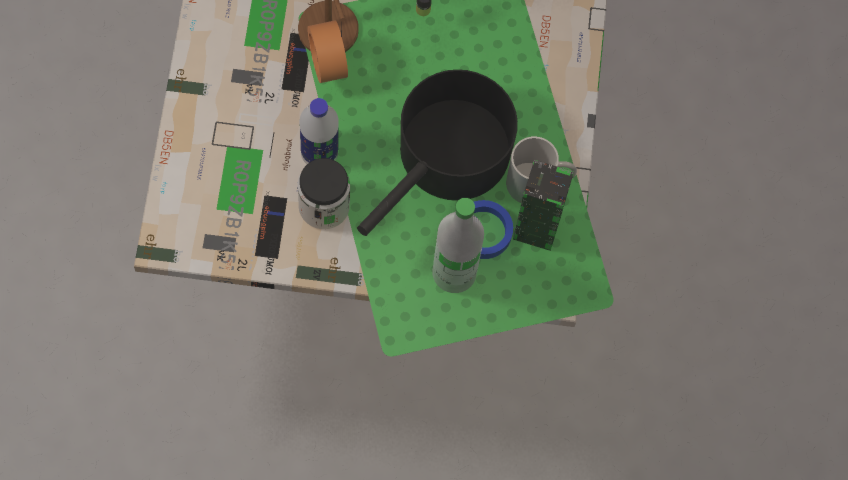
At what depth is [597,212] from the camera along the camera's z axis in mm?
4176

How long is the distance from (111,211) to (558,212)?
121.4cm

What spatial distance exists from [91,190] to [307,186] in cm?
94.7

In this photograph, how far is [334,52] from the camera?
3405mm

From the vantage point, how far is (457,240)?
3.213m

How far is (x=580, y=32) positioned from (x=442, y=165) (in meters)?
0.366

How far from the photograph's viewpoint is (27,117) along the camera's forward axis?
4198 mm

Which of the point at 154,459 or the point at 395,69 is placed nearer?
the point at 395,69

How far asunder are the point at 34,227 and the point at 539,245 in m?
1.207

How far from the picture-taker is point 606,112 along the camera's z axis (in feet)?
13.974

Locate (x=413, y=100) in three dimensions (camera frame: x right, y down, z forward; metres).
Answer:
(-0.018, -0.241, 3.451)

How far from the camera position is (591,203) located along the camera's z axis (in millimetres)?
4182

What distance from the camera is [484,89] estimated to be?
347.0 centimetres

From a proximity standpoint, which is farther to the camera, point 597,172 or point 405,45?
point 597,172

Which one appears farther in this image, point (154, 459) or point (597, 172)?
point (597, 172)

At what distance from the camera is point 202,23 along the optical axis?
11.722 ft

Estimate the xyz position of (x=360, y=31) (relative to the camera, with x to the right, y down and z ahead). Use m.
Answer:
(-0.114, -0.374, 3.580)

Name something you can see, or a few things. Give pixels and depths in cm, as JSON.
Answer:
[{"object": "bottle", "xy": [458, 248], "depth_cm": 322.5}]
